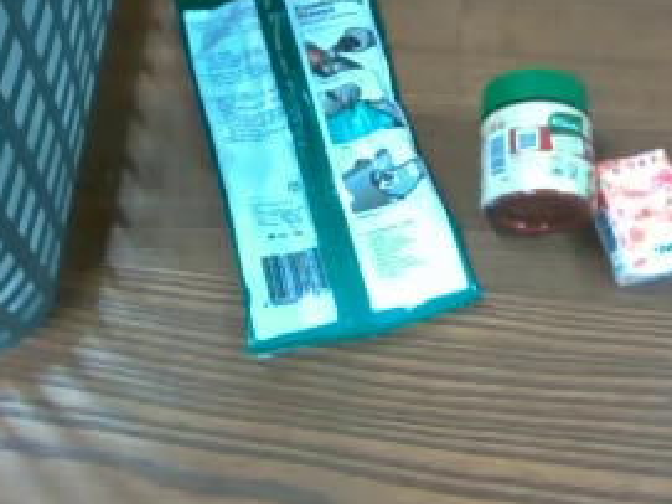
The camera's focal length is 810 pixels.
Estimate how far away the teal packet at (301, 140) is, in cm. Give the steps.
Physical span ~ 12.2 cm
Edge pixels: (216, 158), (405, 118)
Apparent span = sqrt((405 - 216)**2 + (158 - 118)**2) = 193 px
Depth = focal length * physical span / apparent span = 810 * 12.2 / 193 = 51.2 cm
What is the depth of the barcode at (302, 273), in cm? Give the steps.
Physical span ~ 3.5 cm
Edge pixels: (266, 282), (323, 268)
Apparent span = sqrt((323 - 266)**2 + (282 - 268)**2) = 59 px
Depth = focal length * physical span / apparent span = 810 * 3.5 / 59 = 48.1 cm
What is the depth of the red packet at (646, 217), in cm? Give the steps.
Physical span ~ 7.3 cm
Edge pixels: (625, 160), (668, 274)
Apparent span = sqrt((668 - 625)**2 + (274 - 160)**2) = 122 px
Depth = focal length * physical span / apparent span = 810 * 7.3 / 122 = 48.5 cm
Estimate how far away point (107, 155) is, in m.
0.52
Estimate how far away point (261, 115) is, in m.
0.52
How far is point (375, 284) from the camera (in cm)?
47.0
